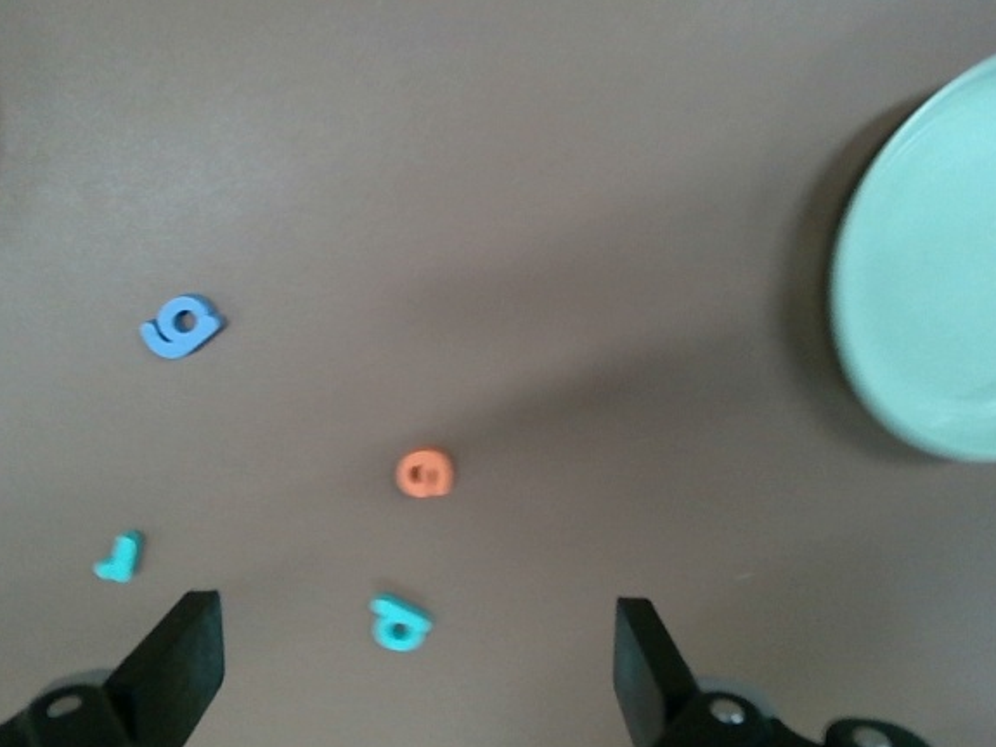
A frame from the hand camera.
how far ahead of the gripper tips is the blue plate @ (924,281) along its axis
About 18.2 cm.
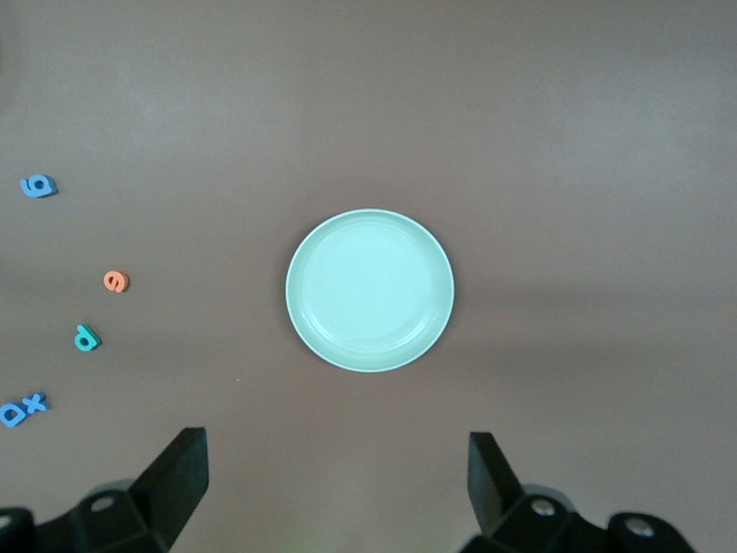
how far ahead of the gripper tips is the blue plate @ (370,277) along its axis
About 38.4 cm.
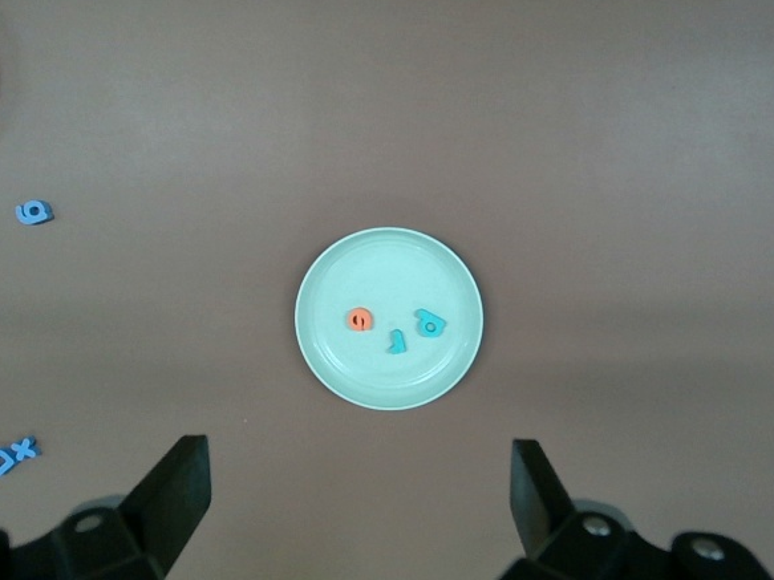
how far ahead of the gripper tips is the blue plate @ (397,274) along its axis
About 39.5 cm.
